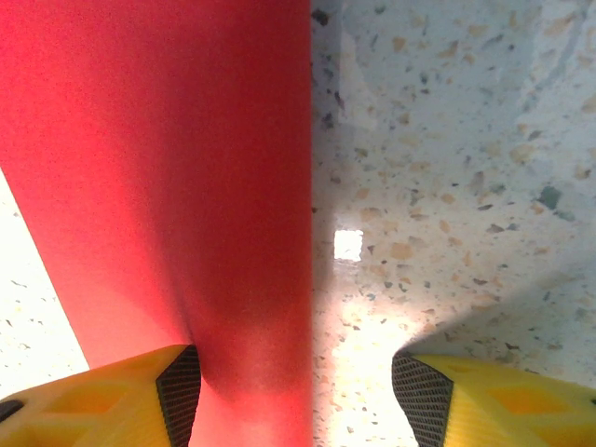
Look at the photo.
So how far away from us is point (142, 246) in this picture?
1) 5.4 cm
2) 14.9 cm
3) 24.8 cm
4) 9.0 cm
4) 9.0 cm
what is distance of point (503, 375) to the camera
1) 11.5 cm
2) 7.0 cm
2) 7.0 cm
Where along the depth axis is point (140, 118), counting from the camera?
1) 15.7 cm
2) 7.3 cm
2) 7.3 cm
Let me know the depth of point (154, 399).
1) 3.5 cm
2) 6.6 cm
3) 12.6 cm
2) 6.6 cm
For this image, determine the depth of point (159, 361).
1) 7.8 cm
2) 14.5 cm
1) 7.8 cm
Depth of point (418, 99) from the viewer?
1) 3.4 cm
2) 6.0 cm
2) 6.0 cm
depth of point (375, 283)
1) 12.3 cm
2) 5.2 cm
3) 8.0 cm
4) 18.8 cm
3) 8.0 cm
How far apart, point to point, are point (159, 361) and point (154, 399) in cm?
1.2 cm
